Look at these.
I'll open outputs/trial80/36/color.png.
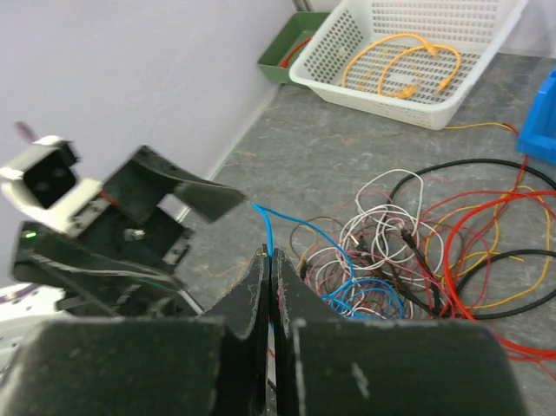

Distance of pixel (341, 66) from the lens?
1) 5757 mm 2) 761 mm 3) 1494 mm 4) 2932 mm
2
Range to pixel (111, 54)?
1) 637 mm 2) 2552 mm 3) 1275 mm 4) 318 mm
1
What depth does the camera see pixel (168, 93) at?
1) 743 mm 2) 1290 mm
1
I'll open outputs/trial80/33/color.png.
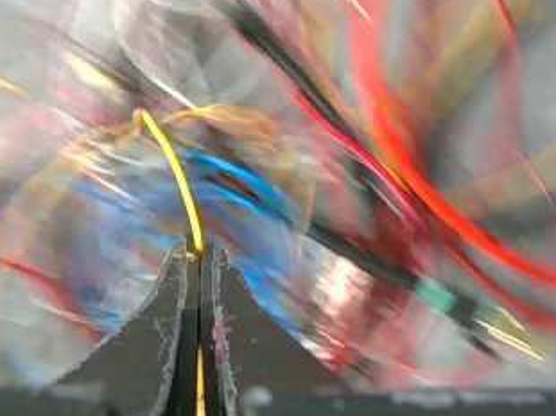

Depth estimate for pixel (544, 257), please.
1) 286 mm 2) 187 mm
1
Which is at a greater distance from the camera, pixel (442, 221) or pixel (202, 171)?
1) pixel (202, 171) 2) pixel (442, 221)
1
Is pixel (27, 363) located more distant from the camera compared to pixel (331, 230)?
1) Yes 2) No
1
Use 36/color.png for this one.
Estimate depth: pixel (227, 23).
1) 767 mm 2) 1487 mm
1
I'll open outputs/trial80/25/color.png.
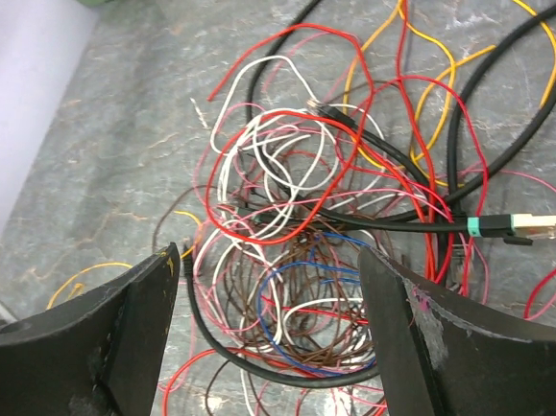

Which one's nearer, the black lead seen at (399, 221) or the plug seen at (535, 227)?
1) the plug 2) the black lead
1
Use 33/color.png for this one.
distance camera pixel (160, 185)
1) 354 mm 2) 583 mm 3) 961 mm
1
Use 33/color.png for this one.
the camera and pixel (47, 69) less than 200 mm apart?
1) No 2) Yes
1
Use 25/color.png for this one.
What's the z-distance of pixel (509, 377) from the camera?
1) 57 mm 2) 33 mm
1
